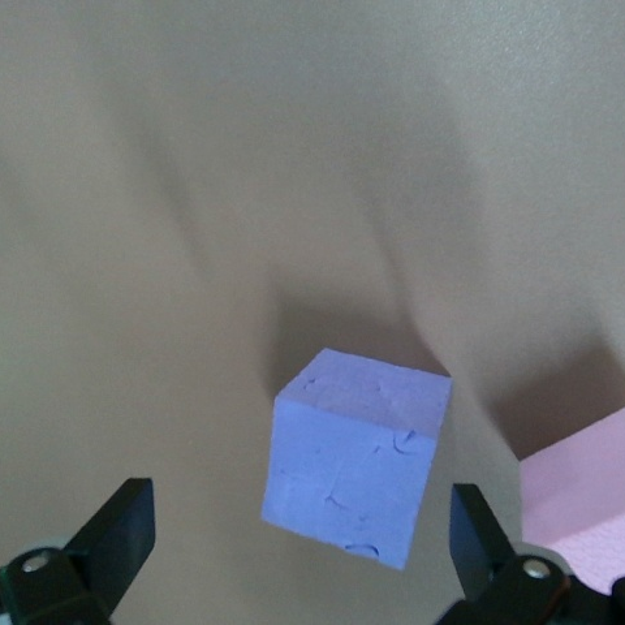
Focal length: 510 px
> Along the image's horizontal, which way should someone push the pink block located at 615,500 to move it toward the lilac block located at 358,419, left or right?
left
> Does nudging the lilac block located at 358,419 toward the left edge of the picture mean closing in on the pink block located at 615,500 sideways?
no
